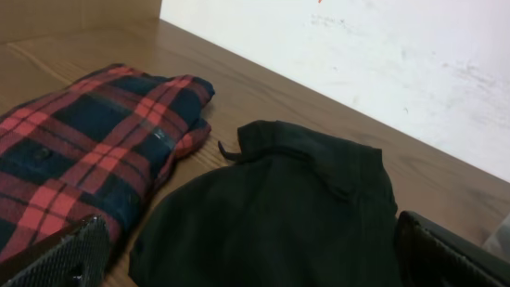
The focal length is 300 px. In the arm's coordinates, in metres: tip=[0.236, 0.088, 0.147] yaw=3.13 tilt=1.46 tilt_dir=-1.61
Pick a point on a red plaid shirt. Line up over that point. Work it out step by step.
Red plaid shirt: at (70, 159)
Where the gripper would land: below the image
Offset right in the image ~ -0.111 m
Offset up in the image ~ 0.122 m
Image right, in the arm's axes = (cos(yaw), sin(yaw)) = (cos(3.13), sin(3.13)) = (-1.000, 0.012)
Image up, in the arm's axes = (-sin(yaw), cos(yaw)) = (-0.012, -1.000)
Move = offset right * image right + offset up * image up = -0.111 * (-1.000, 0.012) + 0.122 * (-0.012, -1.000) = (0.110, -0.123) m
Target = tip + move = (0.236, 0.088) + (0.110, -0.123) = (0.346, -0.035) m
Distance to move = sqrt(0.110**2 + (-0.123)**2) = 0.165 m
Lined up to begin with (within 0.02 m)? 0.165 >= 0.02, so no
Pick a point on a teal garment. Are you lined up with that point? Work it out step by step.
Teal garment: at (281, 222)
Where the gripper would land: below the image
Offset right in the image ~ 0.066 m
Offset up in the image ~ 0.104 m
Image right, in the arm's axes = (cos(yaw), sin(yaw)) = (cos(3.13), sin(3.13)) = (-1.000, 0.012)
Image up, in the arm's axes = (-sin(yaw), cos(yaw)) = (-0.012, -1.000)
Move = offset right * image right + offset up * image up = 0.066 * (-1.000, 0.012) + 0.104 * (-0.012, -1.000) = (-0.067, -0.103) m
Target = tip + move = (0.236, 0.088) + (-0.067, -0.103) = (0.169, -0.015) m
Distance to move = sqrt((-0.067)**2 + (-0.103)**2) = 0.123 m
Lined up (within 0.02 m)? 0.123 >= 0.02, so no
